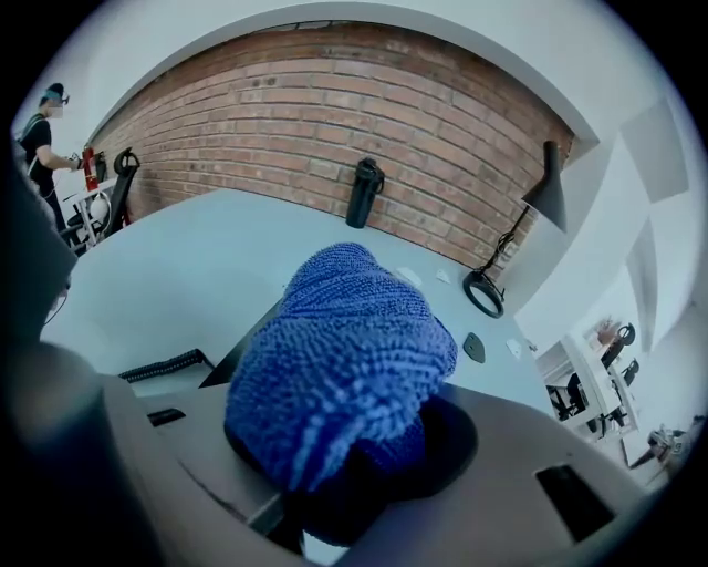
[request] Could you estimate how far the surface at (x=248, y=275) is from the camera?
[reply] 25.8 centimetres
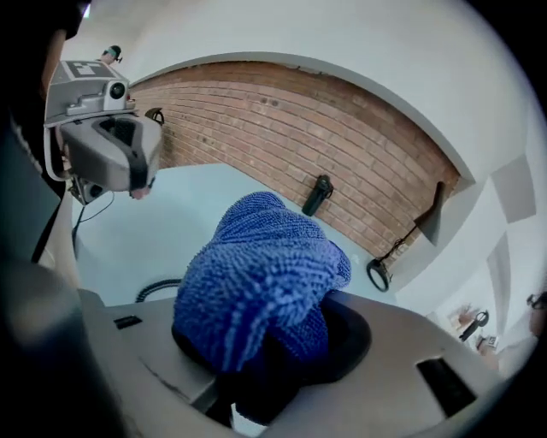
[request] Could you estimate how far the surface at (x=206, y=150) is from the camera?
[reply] 84.4 centimetres
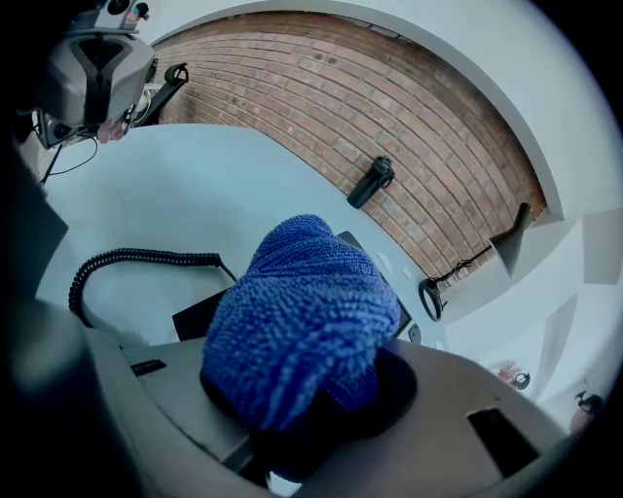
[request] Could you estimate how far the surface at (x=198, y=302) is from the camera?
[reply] 12.9 centimetres
